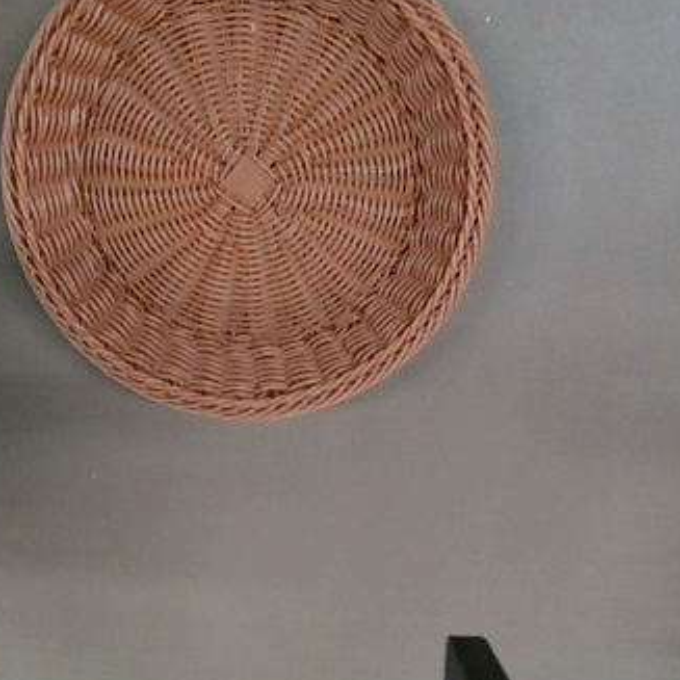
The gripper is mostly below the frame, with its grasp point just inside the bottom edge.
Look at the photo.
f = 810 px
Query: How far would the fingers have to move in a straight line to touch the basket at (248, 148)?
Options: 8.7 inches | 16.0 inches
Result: 16.0 inches
